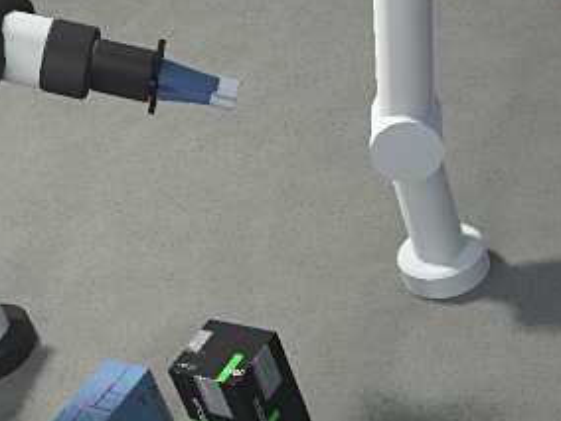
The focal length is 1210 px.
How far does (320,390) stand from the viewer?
1247mm

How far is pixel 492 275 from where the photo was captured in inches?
51.77

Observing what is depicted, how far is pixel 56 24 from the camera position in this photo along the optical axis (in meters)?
1.098

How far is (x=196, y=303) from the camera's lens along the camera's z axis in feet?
4.689

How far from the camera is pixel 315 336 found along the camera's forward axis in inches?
51.88

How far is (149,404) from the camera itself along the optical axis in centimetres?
123.5

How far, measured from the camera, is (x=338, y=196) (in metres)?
1.523

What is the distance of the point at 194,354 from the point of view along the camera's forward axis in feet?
3.397
